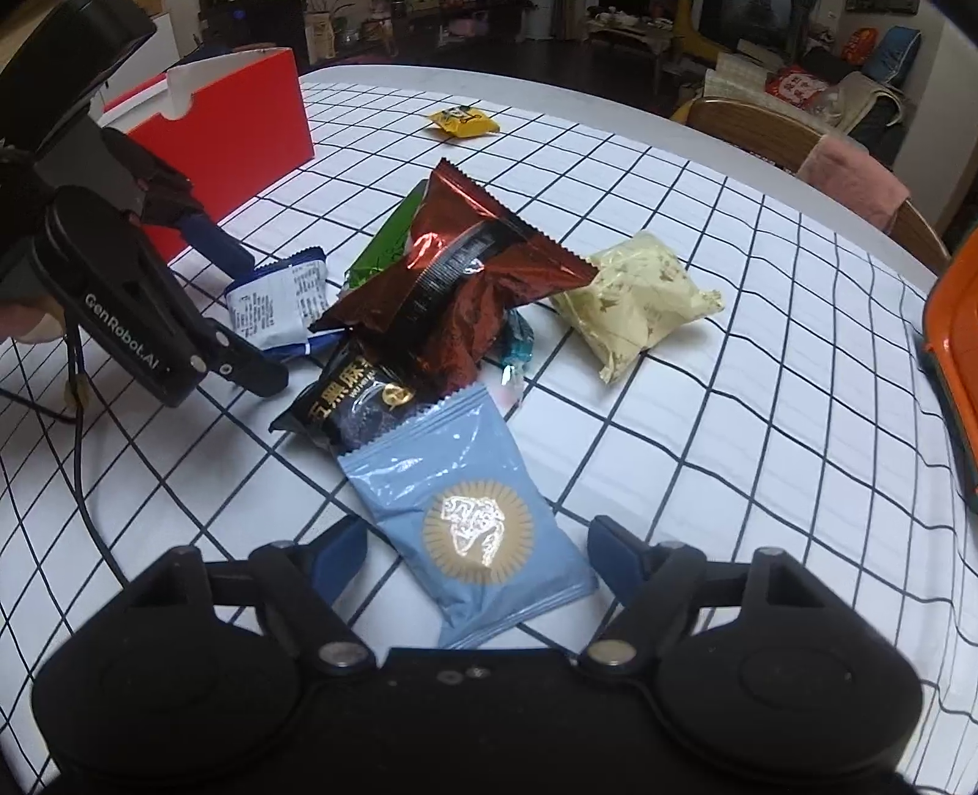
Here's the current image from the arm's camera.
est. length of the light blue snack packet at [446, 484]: 8.0 centimetres
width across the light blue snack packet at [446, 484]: 5.0 centimetres
